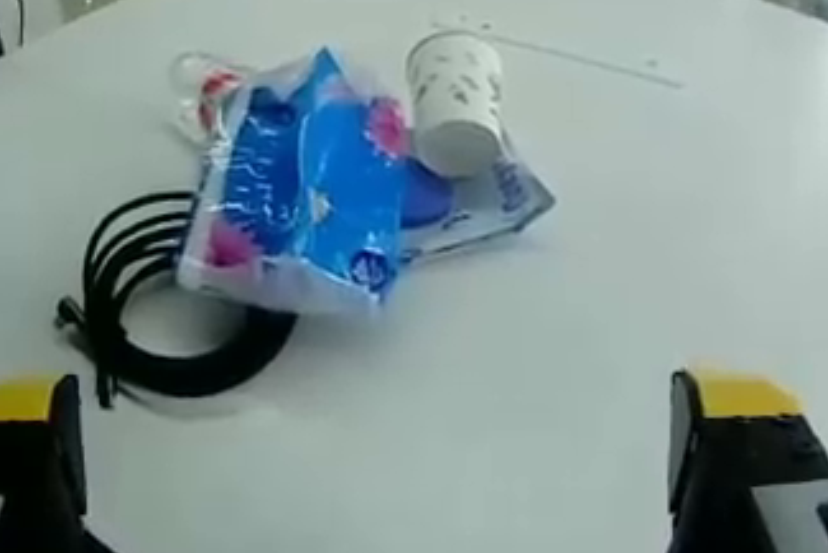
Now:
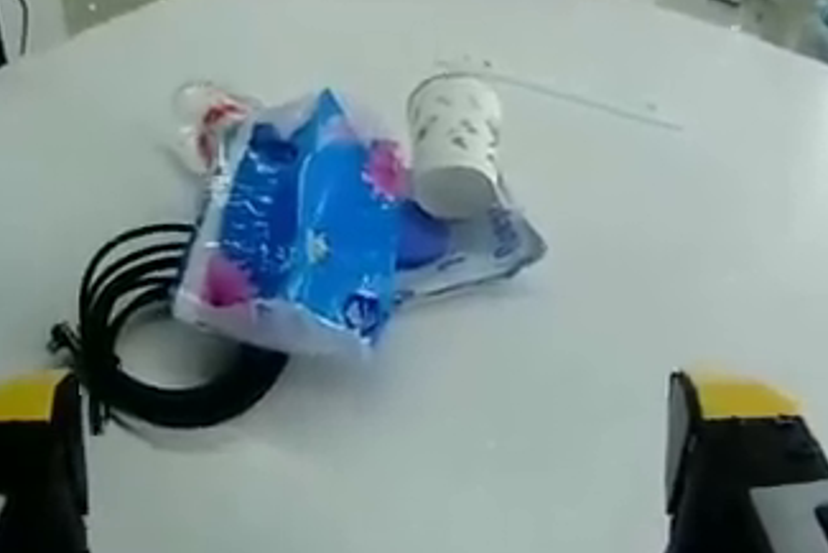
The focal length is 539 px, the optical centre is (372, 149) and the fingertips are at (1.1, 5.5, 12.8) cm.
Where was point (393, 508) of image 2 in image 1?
[406, 469]
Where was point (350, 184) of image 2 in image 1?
[351, 143]
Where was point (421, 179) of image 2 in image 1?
[423, 138]
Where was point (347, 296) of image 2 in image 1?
[354, 254]
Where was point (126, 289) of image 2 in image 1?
[130, 260]
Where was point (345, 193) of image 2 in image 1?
[347, 151]
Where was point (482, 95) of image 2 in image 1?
[481, 52]
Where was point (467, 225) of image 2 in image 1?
[471, 183]
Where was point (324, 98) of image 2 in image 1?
[321, 57]
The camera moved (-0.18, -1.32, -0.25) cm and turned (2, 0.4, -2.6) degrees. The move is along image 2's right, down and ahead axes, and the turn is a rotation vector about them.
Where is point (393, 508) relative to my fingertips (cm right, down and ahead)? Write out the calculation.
Same point in image 1: (406, 469)
Lens distortion: too large to triangulate
Depth: about 19.5 cm
Right of the camera: about 0.9 cm
Down from the camera: about 15.5 cm
From the fingertips = (right, down, depth) - fingertips = (0.9, 15.5, 19.5) - (1.1, 5.5, 12.8) = (-0.2, 10.0, 6.7) cm
Between the fingers? no
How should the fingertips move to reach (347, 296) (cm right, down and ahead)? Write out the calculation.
Same point in image 1: (354, 254)
Lens distortion: too large to triangulate
Depth: about 24.3 cm
Right of the camera: about -1.2 cm
Down from the camera: about 6.8 cm
From the fingertips = (right, down, depth) - fingertips = (-1.2, 6.8, 24.3) - (1.1, 5.5, 12.8) = (-2.3, 1.3, 11.5) cm
Between the fingers? no
